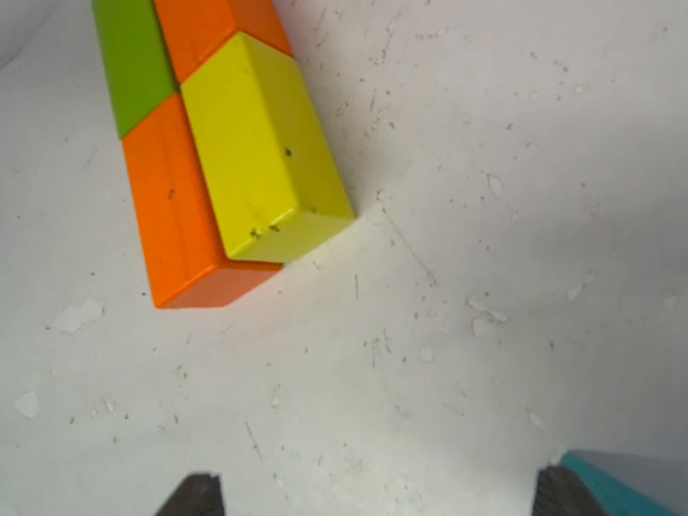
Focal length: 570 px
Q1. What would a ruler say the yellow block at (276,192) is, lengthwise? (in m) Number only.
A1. 0.066

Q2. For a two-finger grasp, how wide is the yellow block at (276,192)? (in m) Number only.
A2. 0.038

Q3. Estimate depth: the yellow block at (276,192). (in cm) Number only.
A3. 16.0

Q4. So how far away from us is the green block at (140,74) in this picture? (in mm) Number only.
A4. 201

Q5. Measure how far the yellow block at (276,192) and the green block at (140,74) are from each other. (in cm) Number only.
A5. 7.8

